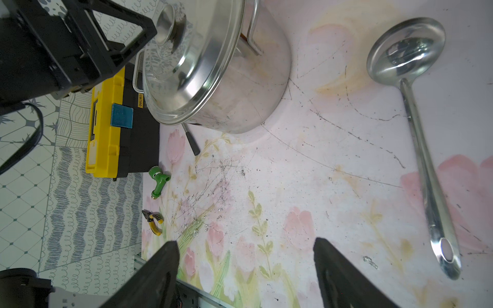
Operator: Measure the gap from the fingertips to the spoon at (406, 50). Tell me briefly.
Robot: 27.8 cm from the fingertips.
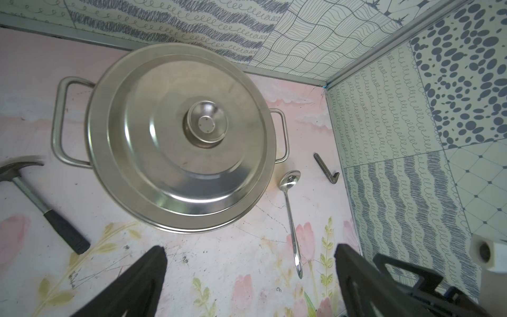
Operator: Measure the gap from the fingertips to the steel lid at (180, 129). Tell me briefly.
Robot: 18.8 cm from the fingertips.
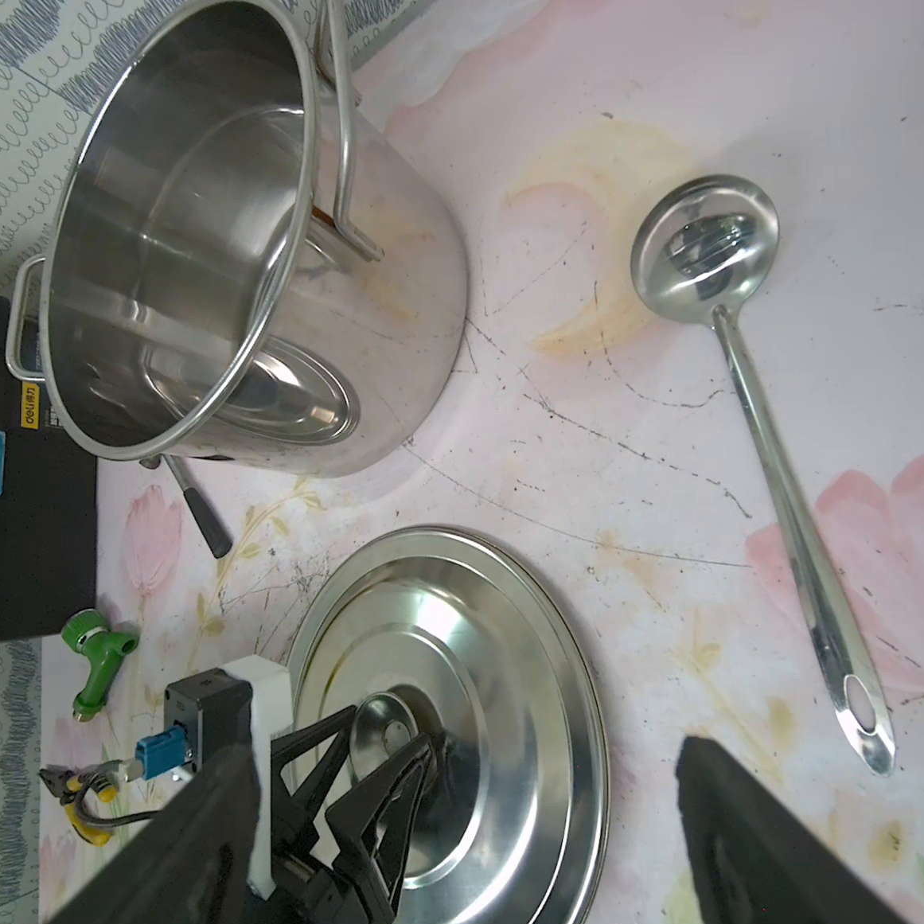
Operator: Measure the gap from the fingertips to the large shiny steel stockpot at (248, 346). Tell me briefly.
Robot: 21.5 cm from the fingertips.
